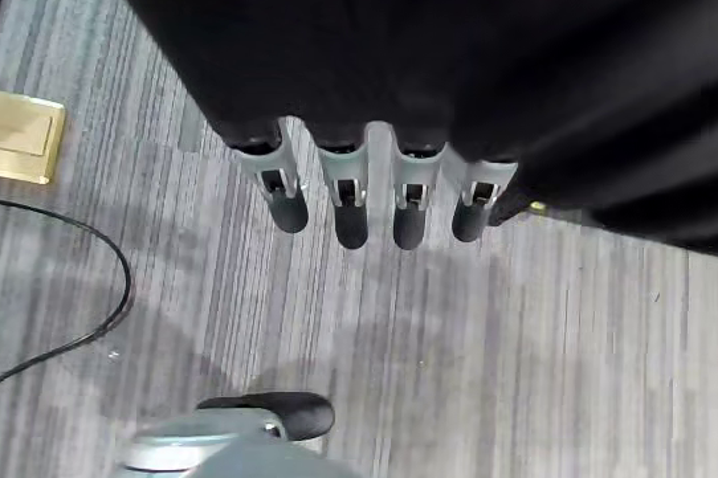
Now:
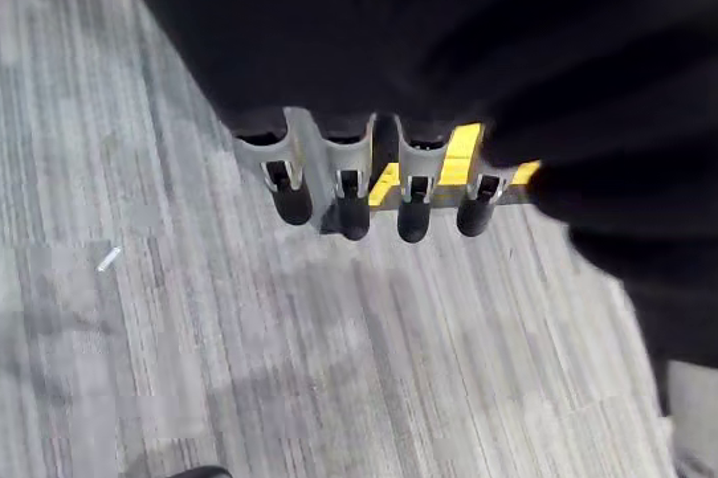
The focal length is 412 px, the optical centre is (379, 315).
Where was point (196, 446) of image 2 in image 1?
[314, 374]
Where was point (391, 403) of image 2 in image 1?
[486, 403]
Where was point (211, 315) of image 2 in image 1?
[358, 267]
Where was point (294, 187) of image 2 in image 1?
on the gripper
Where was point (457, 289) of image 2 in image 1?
[588, 319]
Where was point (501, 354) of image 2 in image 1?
[611, 399]
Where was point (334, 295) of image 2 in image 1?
[467, 285]
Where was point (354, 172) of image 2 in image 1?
on the gripper
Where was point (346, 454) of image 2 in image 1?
[431, 432]
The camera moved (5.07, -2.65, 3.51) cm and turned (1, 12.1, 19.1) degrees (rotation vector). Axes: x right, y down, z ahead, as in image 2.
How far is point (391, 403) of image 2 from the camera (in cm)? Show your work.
In image 1: (486, 403)
Lens distortion: small
Without the rotation = (486, 403) rotated by (-1, -12.1, -19.1) degrees = (421, 383)
Parallax in x = 421 - 391 = 30 px
Pixels from centre = 421 - 379 = 42 px
Depth = (focal length × move right - pixels from centre × move ahead) / parallax = (412 × 5.07 - 42 × 3.51) / 30 = (2088.84 - 147.42) / 30 = 1941.42 / 30 = 64.7 cm
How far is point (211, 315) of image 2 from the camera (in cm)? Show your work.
In image 1: (358, 267)
Lens distortion: small
Without the rotation = (358, 267) rotated by (-1, -12.1, -19.1) degrees = (256, 297)
Parallax in x = 256 - 211 = 45 px
Pixels from centre = 256 - 379 = -123 px
Depth = (focal length × move right - pixels from centre × move ahead) / parallax = (412 × 5.07 - (-123) × 3.51) / 45 = (2088.84 - (-431.73)) / 45 = 2520.57 / 45 = 56.0 cm
